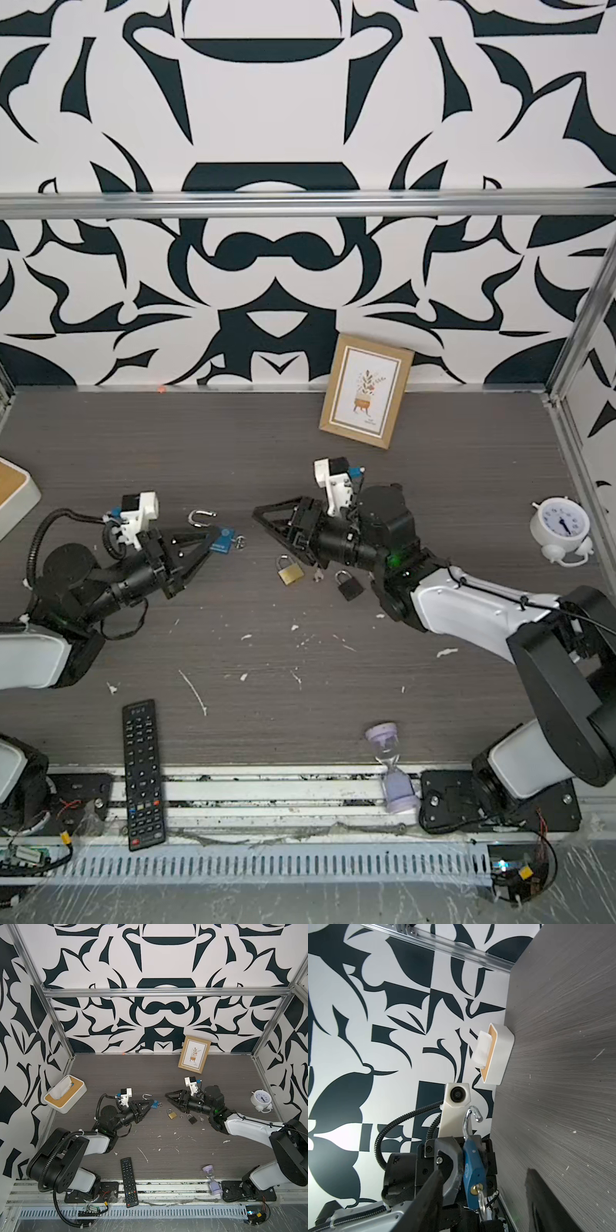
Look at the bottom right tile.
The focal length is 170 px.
Q1. How far into the scene is the blue padlock at pixel (474, 1164), counting from the camera in millimeters?
A1. Looks like 135 millimeters.

Q2. How far apart sideways are the gripper tips and the blue padlock at pixel (474, 1164), and in what direction in millimeters?
A2. About 7 millimeters to the left, I think.

